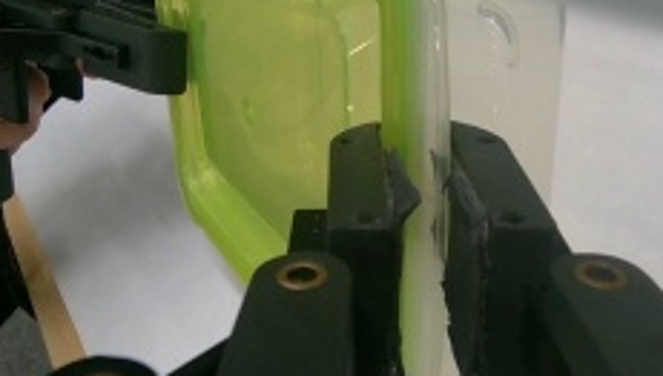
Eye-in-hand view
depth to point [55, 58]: 22.7 centimeters
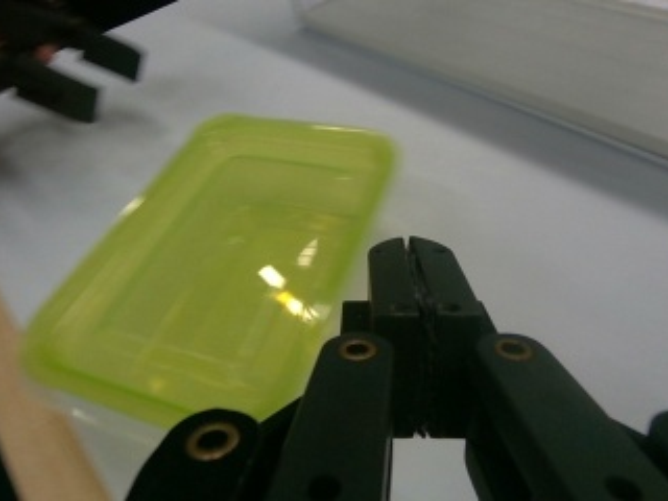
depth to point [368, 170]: 27.9 centimeters
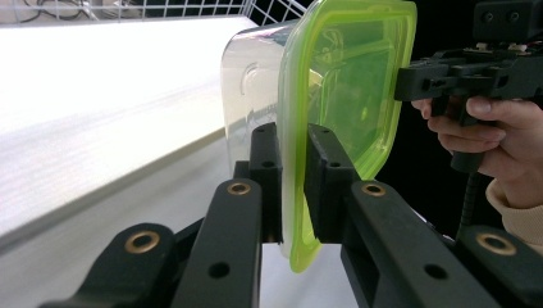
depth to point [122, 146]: 39.6 centimeters
